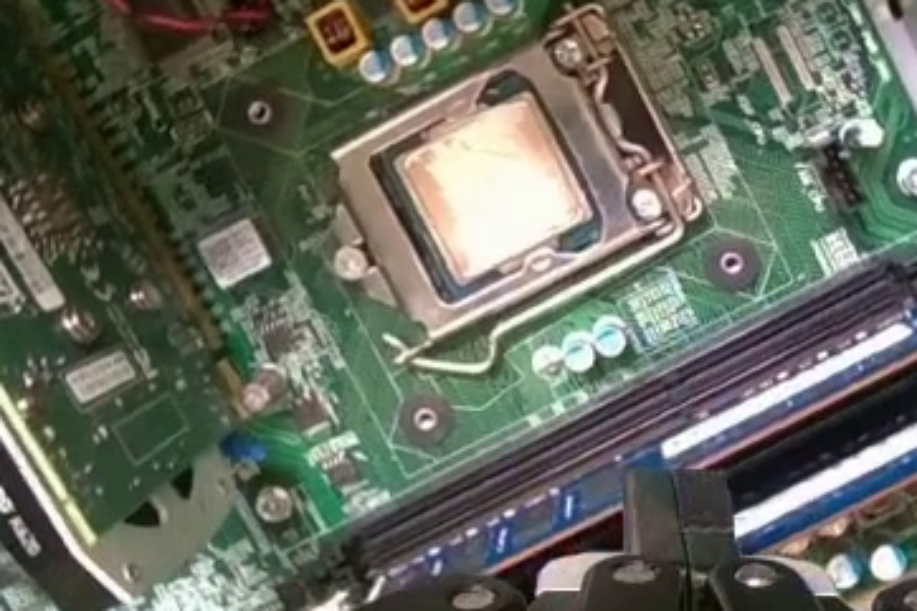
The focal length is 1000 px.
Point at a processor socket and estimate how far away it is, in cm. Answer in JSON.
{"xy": [518, 188], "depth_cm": 21.0}
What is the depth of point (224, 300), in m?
0.218
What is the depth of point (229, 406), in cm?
20.4
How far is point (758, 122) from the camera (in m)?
0.214
